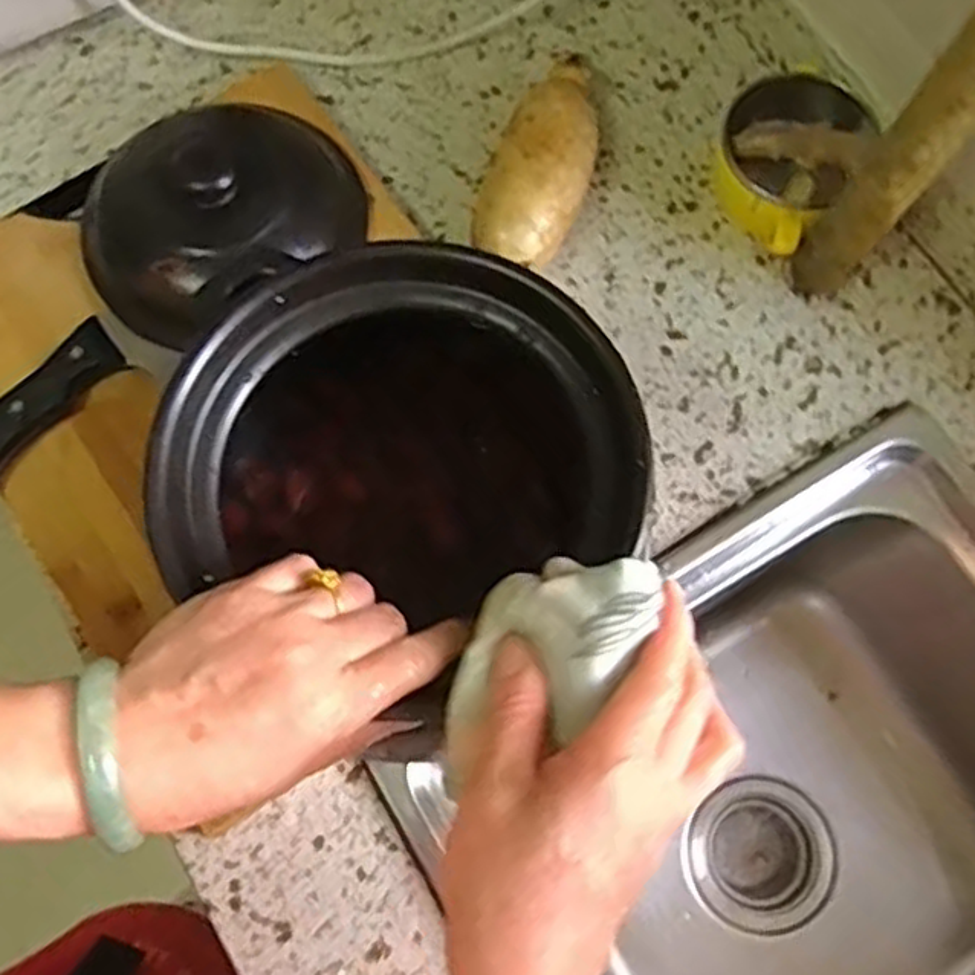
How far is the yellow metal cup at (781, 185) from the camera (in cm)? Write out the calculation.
Opposite edges: (830, 80), (738, 228)
Physical size ~ 11.2 cm
Apparent size = sqrt((830 - 738)**2 + (228 - 80)**2) = 174 px
Focal length ~ 930 px
Depth = focal length * physical size / apparent size = 930 * 11.2 / 174 = 59.9 cm
